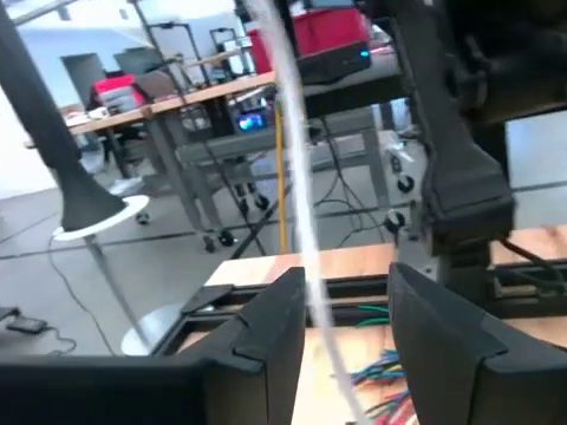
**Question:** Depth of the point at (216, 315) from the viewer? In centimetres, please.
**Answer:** 52.2

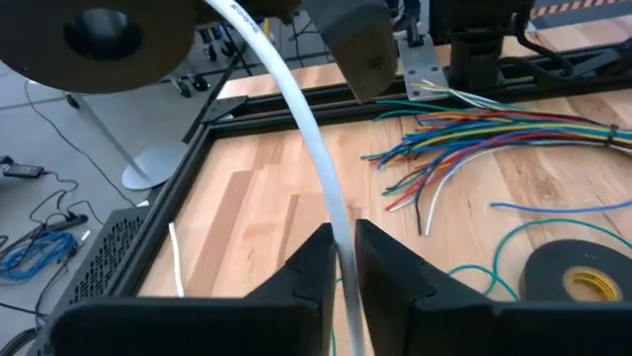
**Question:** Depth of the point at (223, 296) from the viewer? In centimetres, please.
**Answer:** 29.0

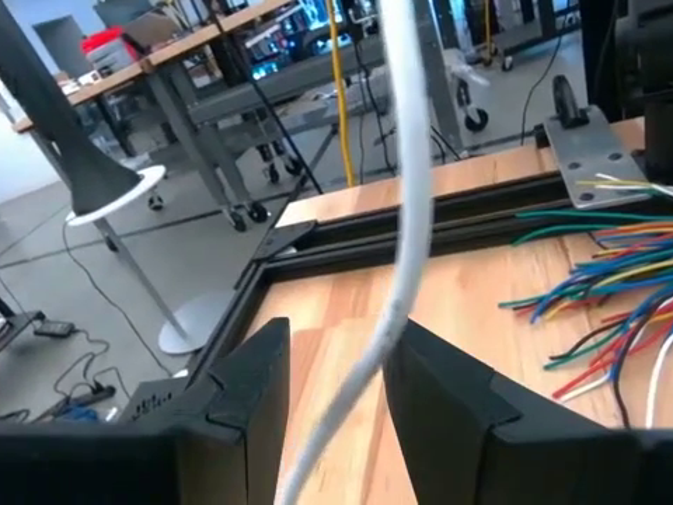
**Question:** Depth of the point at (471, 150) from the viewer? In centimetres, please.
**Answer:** 226.4

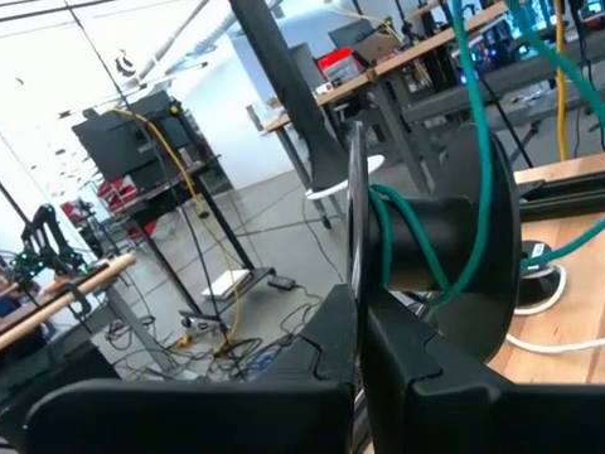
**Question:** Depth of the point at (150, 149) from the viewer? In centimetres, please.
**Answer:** 244.0

